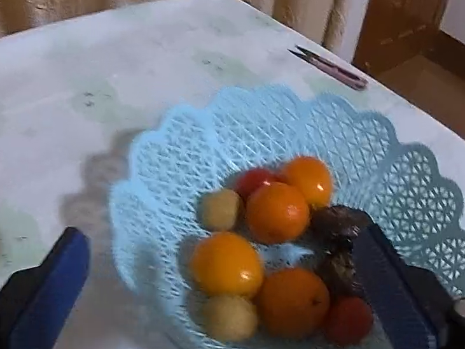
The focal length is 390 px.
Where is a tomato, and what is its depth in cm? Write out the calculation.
Location: (249, 182)
Endpoints: (235, 192), (270, 170)
Span in pixels = √((270 − 235)² + (192 − 170)²) = 41 px
True span ≈ 2.8 cm
Distance = focal length × true span ÷ span in pixels = 390 × 2.8 ÷ 41 = 26.6 cm
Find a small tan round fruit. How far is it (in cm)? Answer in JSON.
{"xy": [231, 317], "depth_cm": 18.1}
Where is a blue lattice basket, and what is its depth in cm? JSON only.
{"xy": [195, 150], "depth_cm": 27.2}
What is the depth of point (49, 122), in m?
0.322
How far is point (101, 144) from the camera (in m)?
0.309
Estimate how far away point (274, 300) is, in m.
0.186
